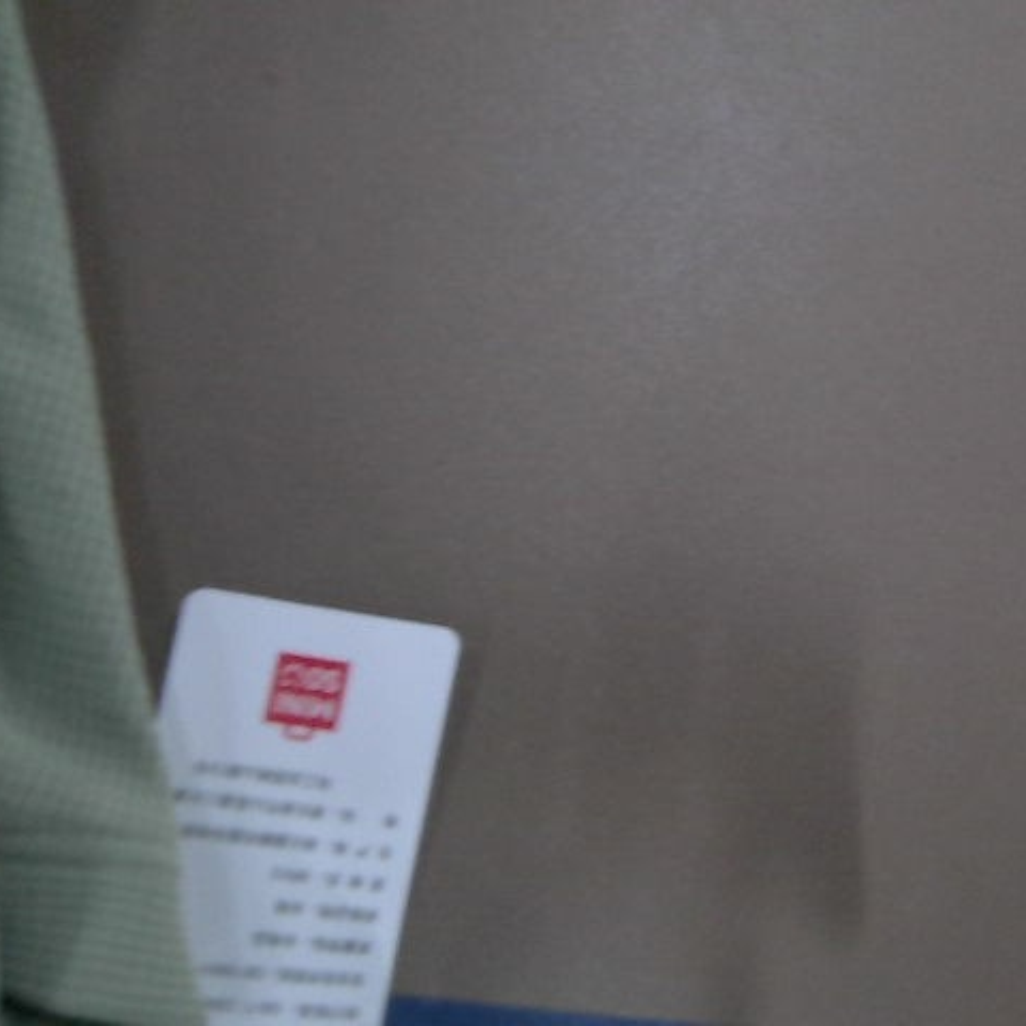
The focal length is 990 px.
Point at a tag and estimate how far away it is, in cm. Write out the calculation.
Pixel: (304, 710)
Opposite edges: (176, 798), (418, 843)
Size in pixels = sqrt((418 - 176)^2 + (843 - 798)^2) = 246 px
Actual size ≈ 3.6 cm
Distance from the camera = focal length * actual size / size in pixels = 990 * 3.6 / 246 = 14.5 cm
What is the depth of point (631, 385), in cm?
17.2
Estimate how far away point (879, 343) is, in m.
0.188
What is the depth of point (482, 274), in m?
0.166
